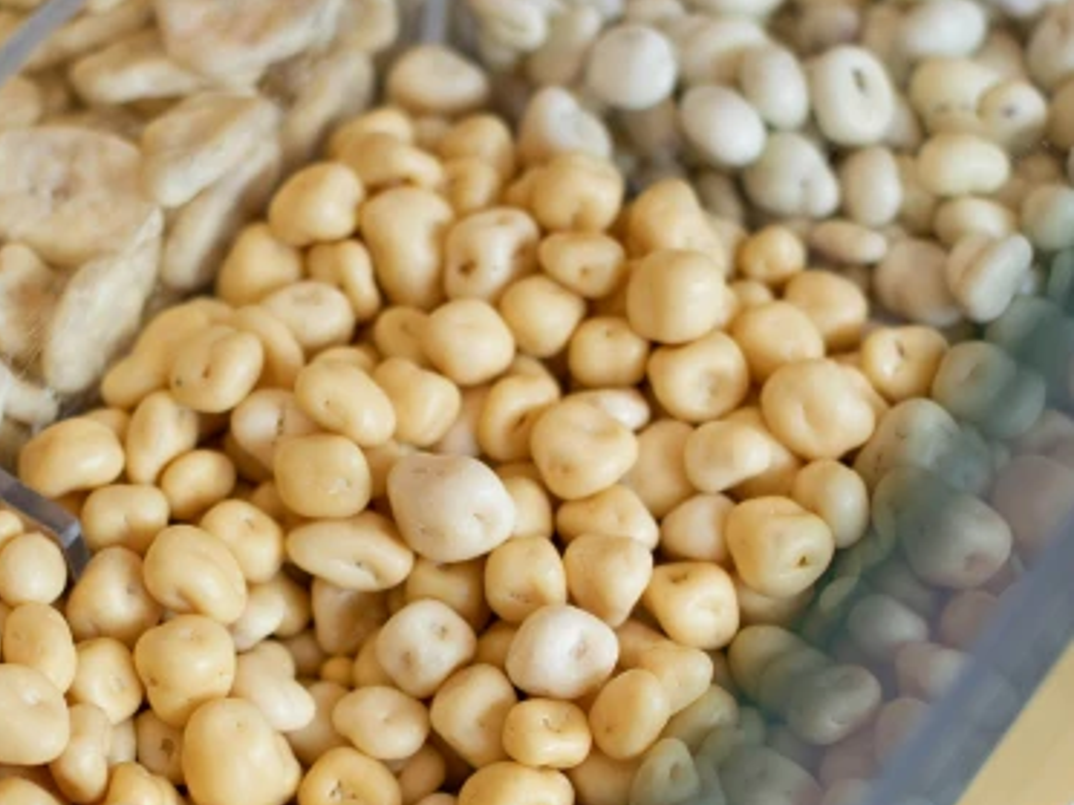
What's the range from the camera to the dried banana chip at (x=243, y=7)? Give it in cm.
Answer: 65.5 cm.
